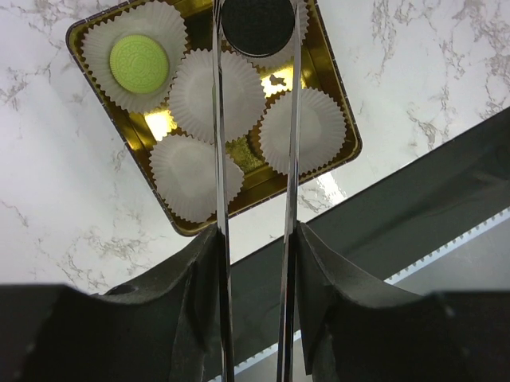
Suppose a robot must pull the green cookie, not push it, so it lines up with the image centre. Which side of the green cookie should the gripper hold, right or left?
right

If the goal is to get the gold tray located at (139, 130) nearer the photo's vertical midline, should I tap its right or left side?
left

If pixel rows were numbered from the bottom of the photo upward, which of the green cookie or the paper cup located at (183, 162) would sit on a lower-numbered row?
the paper cup

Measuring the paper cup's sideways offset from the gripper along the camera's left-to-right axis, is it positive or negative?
negative

